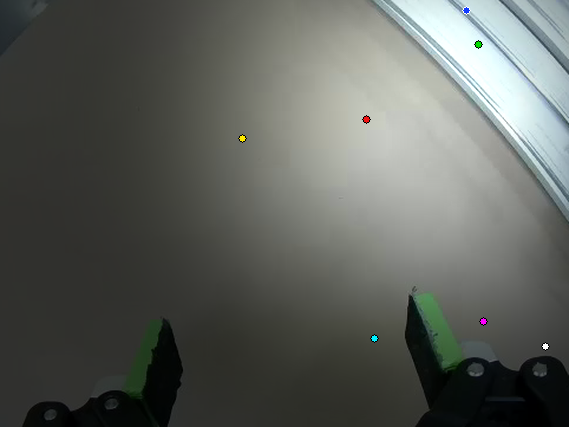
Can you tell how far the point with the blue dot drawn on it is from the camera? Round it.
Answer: About 9 in.
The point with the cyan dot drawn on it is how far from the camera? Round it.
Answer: About 9 in.
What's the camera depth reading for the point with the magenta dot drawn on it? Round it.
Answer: About 9 in.
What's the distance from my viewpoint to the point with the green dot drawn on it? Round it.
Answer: About 9 in.
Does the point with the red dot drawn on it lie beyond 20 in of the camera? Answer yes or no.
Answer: No.
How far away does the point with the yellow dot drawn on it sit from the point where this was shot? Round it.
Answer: About 10 in.
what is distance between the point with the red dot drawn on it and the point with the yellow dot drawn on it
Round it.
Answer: About 3 in.
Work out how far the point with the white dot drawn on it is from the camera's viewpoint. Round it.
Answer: About 9 in.
